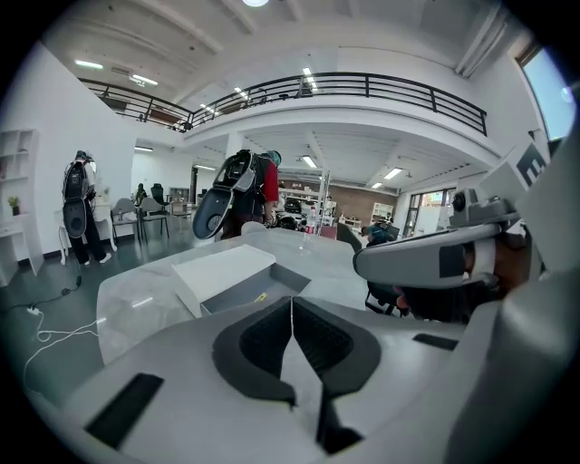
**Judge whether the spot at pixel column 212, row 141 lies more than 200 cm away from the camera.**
yes

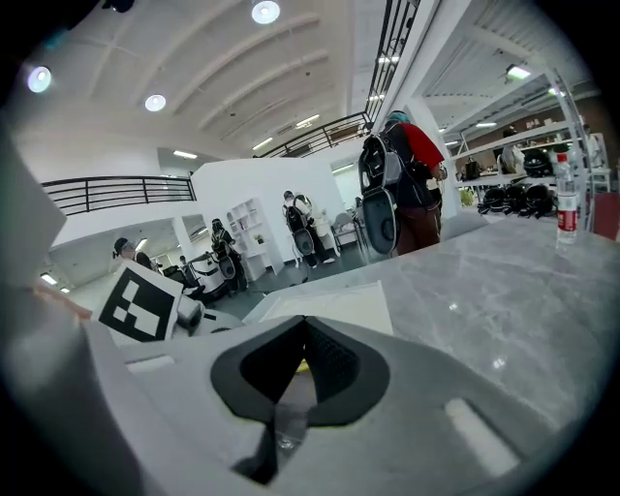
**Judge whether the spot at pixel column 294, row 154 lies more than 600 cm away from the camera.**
no

